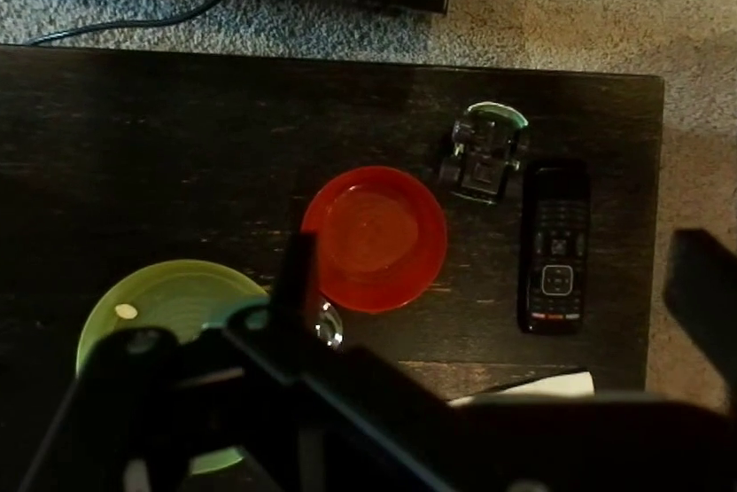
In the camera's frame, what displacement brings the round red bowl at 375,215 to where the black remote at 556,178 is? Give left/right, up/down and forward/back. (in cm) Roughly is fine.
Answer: Right by 16 centimetres / up by 3 centimetres / back by 1 centimetre.
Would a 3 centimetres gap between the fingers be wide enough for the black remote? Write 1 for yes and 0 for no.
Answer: 0
